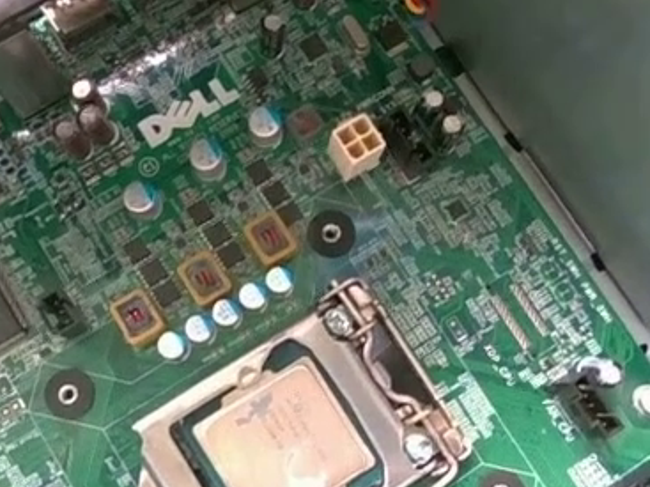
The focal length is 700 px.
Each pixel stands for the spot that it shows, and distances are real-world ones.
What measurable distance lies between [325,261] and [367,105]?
0.139 feet

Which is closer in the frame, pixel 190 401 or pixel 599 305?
pixel 190 401

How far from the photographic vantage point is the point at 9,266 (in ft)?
0.545

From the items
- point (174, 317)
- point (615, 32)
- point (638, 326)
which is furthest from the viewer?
point (638, 326)

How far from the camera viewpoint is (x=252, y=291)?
0.162 meters

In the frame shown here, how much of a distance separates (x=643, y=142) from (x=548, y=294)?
0.140 feet

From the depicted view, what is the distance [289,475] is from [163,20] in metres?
0.119

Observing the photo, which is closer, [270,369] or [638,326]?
[270,369]

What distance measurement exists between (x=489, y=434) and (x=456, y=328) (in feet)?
0.088

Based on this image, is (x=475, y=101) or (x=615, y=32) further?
(x=475, y=101)

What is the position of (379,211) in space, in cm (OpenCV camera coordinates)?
(1.3, -0.8, 17.8)

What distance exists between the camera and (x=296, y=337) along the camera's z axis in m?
0.167

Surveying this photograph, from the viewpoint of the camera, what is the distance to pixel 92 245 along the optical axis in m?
0.169

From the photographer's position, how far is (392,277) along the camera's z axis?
175mm

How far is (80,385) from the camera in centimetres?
16.1

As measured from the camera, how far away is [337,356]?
0.167m

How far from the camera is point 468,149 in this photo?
7.26 inches

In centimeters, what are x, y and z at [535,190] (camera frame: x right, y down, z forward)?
(5.4, -1.3, 18.8)

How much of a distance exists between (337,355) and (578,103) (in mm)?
80

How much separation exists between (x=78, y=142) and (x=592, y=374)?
0.132 meters

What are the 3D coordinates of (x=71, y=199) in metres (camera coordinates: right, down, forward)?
(-0.063, -0.011, 0.171)

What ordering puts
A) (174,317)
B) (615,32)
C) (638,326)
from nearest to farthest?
(615,32), (174,317), (638,326)

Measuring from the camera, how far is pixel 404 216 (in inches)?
7.04
